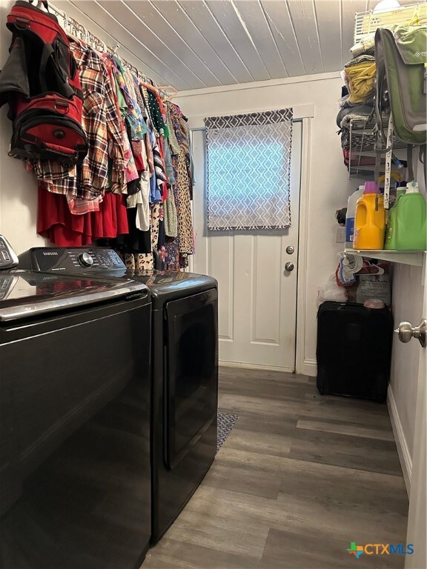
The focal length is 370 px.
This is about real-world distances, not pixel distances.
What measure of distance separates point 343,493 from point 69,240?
1723 millimetres

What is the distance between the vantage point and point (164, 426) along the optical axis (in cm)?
135

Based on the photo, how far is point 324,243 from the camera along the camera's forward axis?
2.98m

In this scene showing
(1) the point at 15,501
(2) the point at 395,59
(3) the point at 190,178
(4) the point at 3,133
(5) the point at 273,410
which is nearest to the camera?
(1) the point at 15,501

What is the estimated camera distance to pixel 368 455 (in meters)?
1.92

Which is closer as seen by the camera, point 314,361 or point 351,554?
point 351,554

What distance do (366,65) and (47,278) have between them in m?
1.42

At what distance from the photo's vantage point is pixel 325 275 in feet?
9.82

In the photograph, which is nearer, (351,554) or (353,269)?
(351,554)

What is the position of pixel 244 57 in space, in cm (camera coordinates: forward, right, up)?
(254, 21, 154)

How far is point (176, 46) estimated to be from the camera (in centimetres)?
238

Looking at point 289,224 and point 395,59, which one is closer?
point 395,59

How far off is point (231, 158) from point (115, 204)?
57.9 inches

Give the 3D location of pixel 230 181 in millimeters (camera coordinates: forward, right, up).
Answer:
(3156, 141, 873)

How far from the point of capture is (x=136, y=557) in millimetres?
1181

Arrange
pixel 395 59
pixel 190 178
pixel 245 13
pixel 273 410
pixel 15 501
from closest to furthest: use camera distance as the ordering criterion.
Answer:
pixel 15 501
pixel 395 59
pixel 245 13
pixel 273 410
pixel 190 178

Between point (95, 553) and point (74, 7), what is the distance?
8.00 ft

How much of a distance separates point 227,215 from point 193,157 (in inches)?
24.1

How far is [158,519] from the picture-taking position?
4.42ft

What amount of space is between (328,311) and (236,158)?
4.80 feet

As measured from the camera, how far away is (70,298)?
2.79ft

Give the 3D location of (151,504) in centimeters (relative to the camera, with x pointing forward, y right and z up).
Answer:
(132, -22, -78)

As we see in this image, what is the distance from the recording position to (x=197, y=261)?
3.39m
